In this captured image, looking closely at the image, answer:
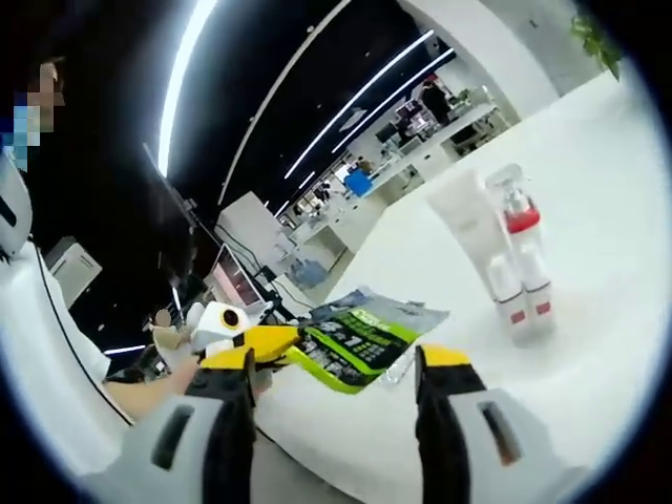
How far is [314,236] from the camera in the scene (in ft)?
13.446

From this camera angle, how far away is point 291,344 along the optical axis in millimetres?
148

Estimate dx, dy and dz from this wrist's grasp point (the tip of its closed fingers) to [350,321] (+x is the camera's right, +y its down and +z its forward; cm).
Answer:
(0.1, -0.2, 3.2)

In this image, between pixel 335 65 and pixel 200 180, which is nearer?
pixel 335 65

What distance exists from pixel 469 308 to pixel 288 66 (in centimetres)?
301.9

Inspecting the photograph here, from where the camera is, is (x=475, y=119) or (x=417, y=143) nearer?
(x=475, y=119)

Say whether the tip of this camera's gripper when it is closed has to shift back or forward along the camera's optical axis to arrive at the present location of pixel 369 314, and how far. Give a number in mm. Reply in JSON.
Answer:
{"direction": "forward", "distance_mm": 40}

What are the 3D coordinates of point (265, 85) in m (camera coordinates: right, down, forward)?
(-0.894, -2.148, 2.160)

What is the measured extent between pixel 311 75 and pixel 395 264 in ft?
11.242

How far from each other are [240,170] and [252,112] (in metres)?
1.564

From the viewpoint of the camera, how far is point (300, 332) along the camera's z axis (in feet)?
0.493

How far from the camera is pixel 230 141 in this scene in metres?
2.783

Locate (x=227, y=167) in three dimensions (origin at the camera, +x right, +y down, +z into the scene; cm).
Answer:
(-187.4, -147.0, 335.1)

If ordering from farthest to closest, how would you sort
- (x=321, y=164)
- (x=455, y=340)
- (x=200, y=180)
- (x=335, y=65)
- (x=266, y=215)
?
(x=321, y=164), (x=266, y=215), (x=200, y=180), (x=335, y=65), (x=455, y=340)

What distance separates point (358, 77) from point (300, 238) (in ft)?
10.993

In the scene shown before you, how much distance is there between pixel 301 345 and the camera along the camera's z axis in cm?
13.5

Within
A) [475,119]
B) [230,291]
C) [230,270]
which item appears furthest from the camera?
[475,119]

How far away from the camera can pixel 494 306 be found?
233 millimetres

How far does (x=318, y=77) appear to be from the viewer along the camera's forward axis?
2.704 meters

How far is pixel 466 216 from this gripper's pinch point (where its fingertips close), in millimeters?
151

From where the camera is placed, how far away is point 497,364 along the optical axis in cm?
16.8

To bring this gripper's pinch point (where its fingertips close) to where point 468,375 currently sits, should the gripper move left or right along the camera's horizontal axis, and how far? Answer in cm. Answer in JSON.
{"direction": "right", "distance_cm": 4.5}

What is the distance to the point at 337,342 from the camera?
0.137 meters

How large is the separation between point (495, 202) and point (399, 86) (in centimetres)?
572.6

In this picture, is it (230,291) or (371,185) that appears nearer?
(230,291)

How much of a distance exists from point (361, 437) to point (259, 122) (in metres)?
3.795

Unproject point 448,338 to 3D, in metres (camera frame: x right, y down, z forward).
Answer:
(0.157, 0.120, 0.256)
